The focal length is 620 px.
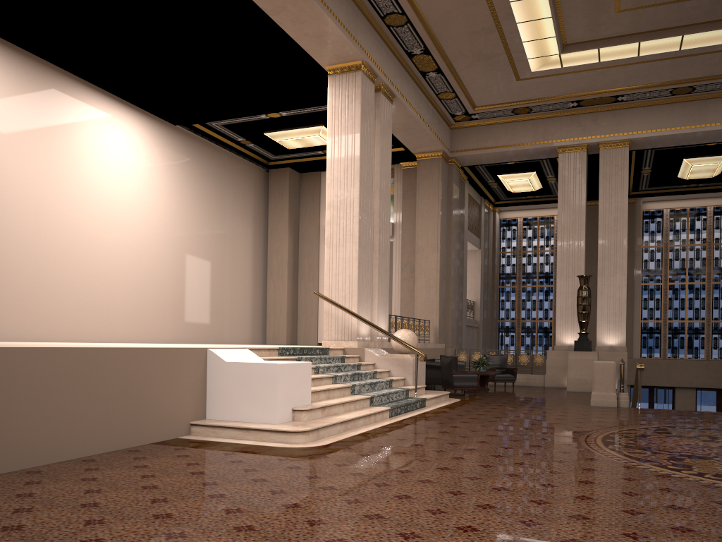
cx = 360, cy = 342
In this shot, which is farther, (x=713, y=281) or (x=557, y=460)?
(x=713, y=281)

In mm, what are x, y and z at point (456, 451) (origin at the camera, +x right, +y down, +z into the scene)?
(941, 1072, 6121)

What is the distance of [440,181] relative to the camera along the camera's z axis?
1702 cm

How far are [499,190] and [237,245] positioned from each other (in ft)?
31.5

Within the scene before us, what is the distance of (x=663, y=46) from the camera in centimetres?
1286

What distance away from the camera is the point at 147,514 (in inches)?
146

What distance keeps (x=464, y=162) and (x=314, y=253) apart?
17.1 feet

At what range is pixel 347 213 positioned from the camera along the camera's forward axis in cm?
1178

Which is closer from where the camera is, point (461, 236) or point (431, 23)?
point (431, 23)

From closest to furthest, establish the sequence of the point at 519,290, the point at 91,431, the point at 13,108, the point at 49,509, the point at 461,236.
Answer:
the point at 49,509
the point at 91,431
the point at 13,108
the point at 461,236
the point at 519,290

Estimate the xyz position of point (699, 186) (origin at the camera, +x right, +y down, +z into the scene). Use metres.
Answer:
(11.35, -5.21, 20.81)

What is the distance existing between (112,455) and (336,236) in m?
7.21

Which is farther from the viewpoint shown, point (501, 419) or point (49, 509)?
point (501, 419)

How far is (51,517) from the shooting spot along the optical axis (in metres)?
3.61

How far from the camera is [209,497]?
13.6ft

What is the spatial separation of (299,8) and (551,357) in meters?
10.4

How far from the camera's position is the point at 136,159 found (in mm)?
14136

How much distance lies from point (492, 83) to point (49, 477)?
13614 mm

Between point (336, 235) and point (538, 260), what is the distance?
14.0 metres

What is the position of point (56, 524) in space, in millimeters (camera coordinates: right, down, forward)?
(-1709, 1019, 3489)

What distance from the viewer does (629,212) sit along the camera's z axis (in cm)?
2203

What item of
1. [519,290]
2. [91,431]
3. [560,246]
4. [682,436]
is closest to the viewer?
[91,431]

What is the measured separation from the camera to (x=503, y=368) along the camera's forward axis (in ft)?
52.7
